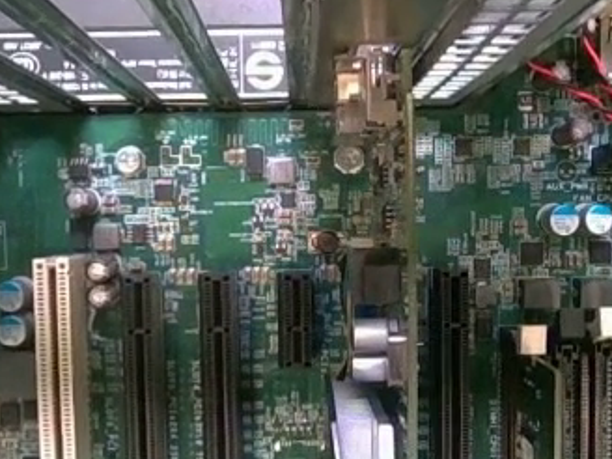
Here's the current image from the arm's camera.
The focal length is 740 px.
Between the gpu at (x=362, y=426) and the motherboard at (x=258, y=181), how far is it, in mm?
76 mm
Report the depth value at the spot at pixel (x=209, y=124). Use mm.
196 mm
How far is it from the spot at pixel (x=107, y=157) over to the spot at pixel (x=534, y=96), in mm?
114 mm
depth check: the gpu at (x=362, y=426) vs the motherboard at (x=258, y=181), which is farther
the motherboard
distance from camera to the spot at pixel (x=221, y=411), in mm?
195 mm
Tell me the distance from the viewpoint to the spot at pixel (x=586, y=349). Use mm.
190 mm
